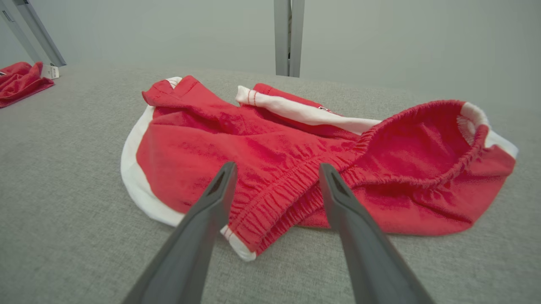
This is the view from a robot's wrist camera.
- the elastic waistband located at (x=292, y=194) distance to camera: 12.7 cm.
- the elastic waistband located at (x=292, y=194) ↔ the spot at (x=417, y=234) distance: 8.7 cm.
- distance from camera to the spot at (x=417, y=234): 13.3 cm.
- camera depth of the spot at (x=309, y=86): 30.5 cm.
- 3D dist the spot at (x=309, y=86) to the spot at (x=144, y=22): 66.7 cm.
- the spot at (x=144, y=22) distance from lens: 65.7 cm.
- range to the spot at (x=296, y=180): 13.2 cm.
